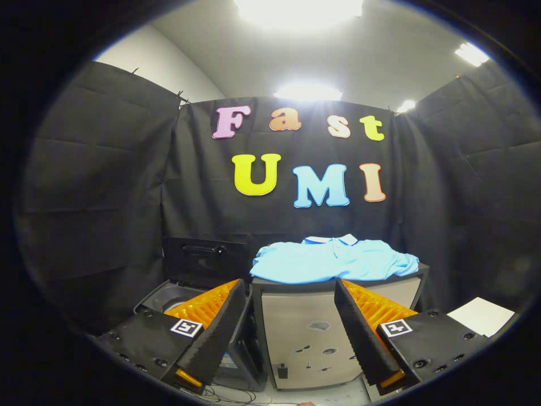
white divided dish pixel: Not visible
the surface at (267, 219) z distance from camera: 115.0 cm
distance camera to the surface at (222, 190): 117.2 cm
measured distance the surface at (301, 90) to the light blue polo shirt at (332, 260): 283.8 cm
